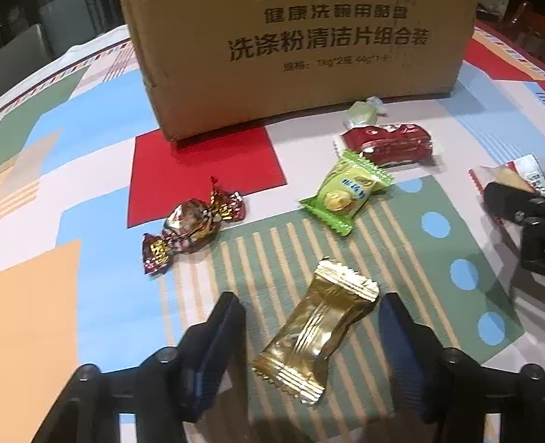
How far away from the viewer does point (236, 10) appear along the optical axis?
4.93 inches

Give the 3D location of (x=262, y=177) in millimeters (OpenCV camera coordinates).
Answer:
(-6, -25, 167)

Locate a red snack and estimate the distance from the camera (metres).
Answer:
(387, 142), 0.152 metres

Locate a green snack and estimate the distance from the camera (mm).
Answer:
[347, 192], 137 mm

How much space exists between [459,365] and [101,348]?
149 millimetres

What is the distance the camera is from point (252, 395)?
0.104m

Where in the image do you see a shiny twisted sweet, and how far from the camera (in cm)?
(190, 223), 13.4 cm

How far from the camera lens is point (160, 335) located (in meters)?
0.121

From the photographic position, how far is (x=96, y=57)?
37.1 centimetres

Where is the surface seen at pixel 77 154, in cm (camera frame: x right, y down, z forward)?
(-16.8, -5.6, 20.8)

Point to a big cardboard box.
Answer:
(298,22)

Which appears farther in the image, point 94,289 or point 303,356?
point 94,289

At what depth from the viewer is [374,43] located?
0.508ft

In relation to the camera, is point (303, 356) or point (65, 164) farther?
point (65, 164)

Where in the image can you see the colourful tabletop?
[24, 305]

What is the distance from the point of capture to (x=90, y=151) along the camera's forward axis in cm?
20.6

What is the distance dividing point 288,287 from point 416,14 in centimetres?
18.3

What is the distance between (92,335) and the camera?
122 mm

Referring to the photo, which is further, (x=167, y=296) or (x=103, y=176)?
(x=103, y=176)

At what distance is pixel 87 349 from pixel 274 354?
0.097 metres

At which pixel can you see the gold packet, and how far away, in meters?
(316, 332), 0.110 meters

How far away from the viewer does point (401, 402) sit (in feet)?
0.310

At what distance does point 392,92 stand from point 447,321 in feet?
0.535
